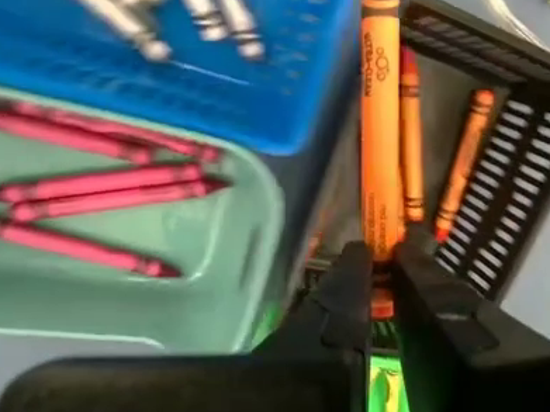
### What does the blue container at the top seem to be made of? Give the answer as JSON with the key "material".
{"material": "plastic"}

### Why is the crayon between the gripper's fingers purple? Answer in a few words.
It isn't purple; it's orange.

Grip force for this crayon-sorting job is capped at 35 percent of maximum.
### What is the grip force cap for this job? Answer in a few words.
35 percent of maximum

### For this image, determine the depth of pixel (429, 113). Answer in cm. Number only.
22.9

### How far off is the orange crayon at (379, 107) from pixel (282, 287) in cm? Number only.
12.0

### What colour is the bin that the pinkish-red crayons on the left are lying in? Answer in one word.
Green

